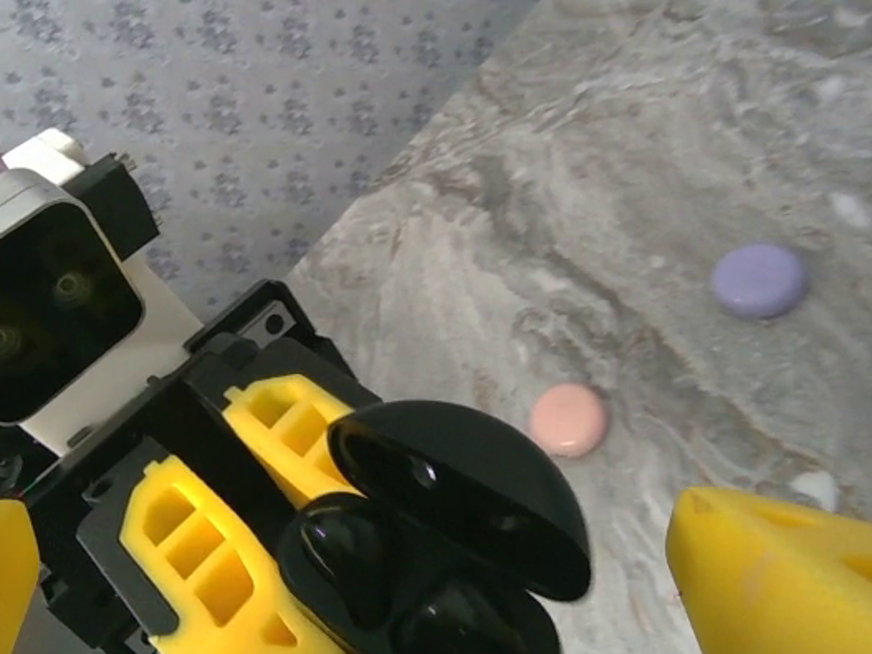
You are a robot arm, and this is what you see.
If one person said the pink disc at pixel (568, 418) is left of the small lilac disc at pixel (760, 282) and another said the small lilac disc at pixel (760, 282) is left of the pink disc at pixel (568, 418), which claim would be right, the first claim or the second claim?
the first claim
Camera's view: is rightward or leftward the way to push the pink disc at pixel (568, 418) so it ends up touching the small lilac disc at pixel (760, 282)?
rightward
